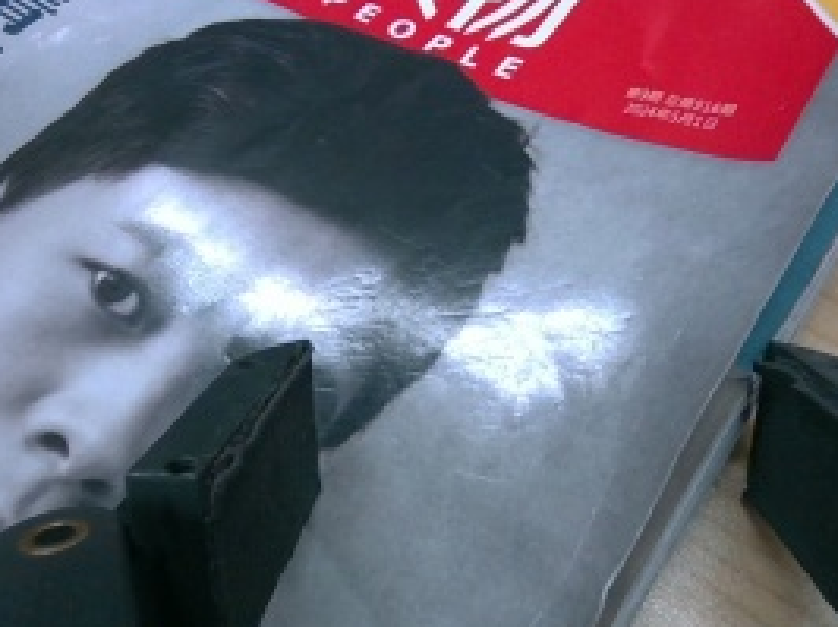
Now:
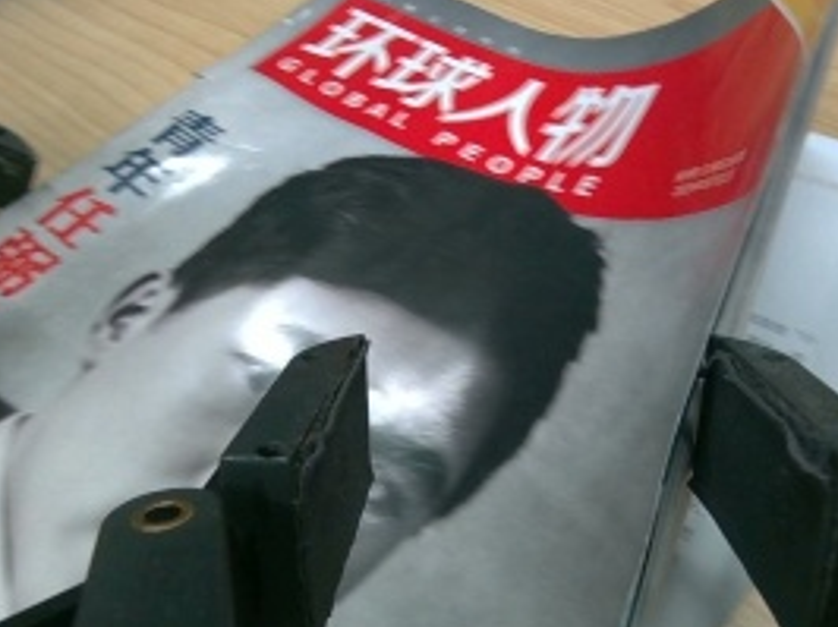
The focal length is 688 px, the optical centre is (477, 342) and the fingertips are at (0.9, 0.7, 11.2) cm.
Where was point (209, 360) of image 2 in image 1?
[44, 269]
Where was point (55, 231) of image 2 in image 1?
out of view
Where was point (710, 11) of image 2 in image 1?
out of view
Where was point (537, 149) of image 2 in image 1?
[445, 14]
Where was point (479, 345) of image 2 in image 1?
[376, 242]
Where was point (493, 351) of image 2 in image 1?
[392, 250]
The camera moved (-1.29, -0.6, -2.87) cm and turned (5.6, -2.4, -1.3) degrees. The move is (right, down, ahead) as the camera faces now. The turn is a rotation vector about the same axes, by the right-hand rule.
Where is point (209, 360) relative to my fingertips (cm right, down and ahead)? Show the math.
Same point in image 1: (44, 269)
Lens distortion: small
Corrected for the turn = (44, 269) rotated by (-5.6, 2.4, 1.3) degrees = (87, 328)
Parallax in x = 87 − 209 = -122 px
Pixels from centre = 87 − 477 = -390 px
Depth = (focal length × move right − pixels from centre × move ahead) / parallax = (688 × (-1.29) − (-390) × (-2.87)) / (-122) = (-887.52 − 1119.3) / (-122) = -2006.82 / (-122) = 16.4 cm
Right of the camera = (x − centre x) × depth / focal length = (209 − 477) × 16.4 / 688 = -6.4 cm
Down from the camera = (y − centre y) × depth / focal length = (360 − 342) × 16.4 / 688 = 0.4 cm
Offset = (right, down, depth) − fingertips = (-6.4, 0.4, 16.4) − (0.9, 0.7, 11.2) = (-7.3, -0.3, 5.2) cm
Would the fingertips close on that exact spot? no
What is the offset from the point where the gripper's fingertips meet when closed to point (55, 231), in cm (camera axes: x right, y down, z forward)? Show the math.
Same point in image 1: out of view, so can't triangulate
Estimated depth ≈ 19.1 cm
Right of the camera ≈ -11.9 cm
Down from the camera ≈ -3.1 cm
Offset = (right, down, depth) − fingertips = (-11.9, -3.1, 19.1) − (0.9, 0.7, 11.2) = (-12.8, -3.8, 7.9) cm
Would the fingertips close on that exact spot? no
